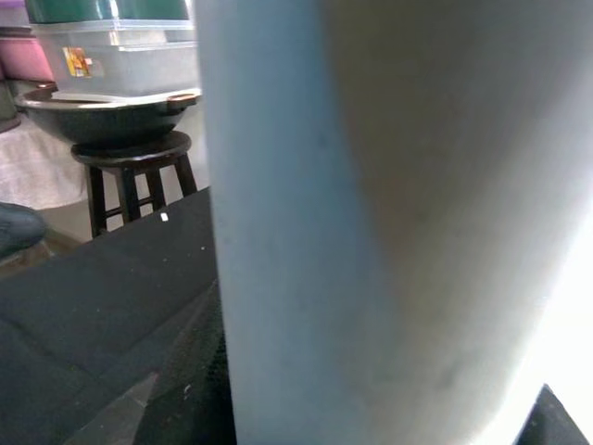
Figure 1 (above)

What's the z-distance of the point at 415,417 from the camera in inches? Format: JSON {"estimate_in": 2.5}
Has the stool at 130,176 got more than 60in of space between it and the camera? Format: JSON {"estimate": false}
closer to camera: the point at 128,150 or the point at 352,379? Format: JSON {"estimate": "point at 352,379"}
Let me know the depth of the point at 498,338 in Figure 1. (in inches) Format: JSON {"estimate_in": 2.3}
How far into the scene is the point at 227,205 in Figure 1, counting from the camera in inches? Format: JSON {"estimate_in": 2.2}
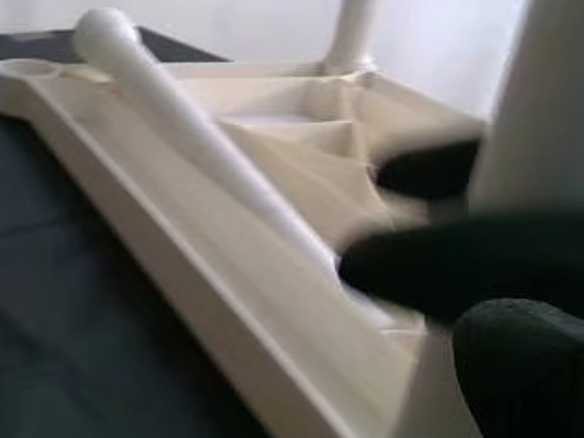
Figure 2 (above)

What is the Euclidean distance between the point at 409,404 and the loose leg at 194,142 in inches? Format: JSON {"estimate_in": 9.2}
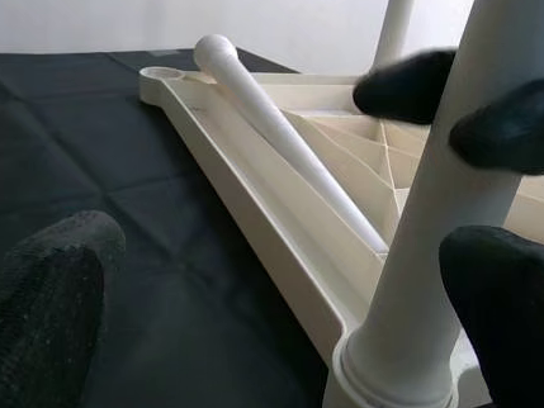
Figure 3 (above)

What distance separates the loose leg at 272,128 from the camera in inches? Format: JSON {"estimate_in": 16.0}
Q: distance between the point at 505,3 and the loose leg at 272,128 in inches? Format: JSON {"estimate_in": 10.9}
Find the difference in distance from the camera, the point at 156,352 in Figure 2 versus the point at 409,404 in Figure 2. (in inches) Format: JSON {"estimate_in": 3.8}
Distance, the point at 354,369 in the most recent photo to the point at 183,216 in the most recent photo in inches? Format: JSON {"estimate_in": 6.9}
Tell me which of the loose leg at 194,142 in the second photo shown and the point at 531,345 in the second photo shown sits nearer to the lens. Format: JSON {"estimate": "point at 531,345 in the second photo shown"}
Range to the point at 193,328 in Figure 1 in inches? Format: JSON {"estimate_in": 2.9}
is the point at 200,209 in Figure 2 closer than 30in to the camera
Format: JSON {"estimate": true}
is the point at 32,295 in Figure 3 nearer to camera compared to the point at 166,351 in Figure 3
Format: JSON {"estimate": true}
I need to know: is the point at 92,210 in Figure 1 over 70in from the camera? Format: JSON {"estimate": false}
